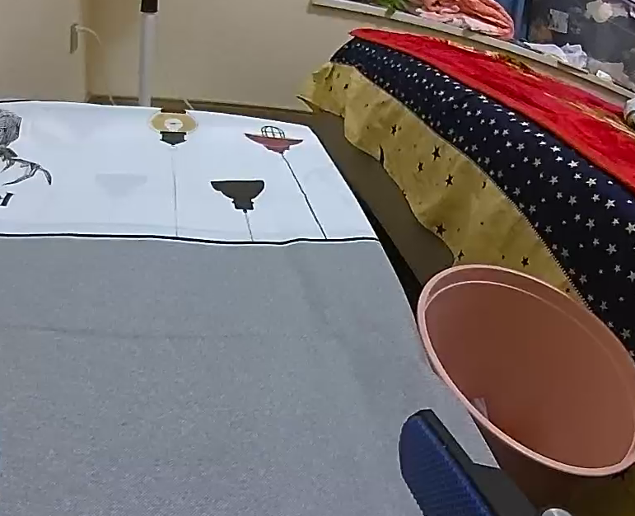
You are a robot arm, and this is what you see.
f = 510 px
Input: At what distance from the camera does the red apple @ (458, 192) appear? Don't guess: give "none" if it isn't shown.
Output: none
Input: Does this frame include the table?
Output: Yes
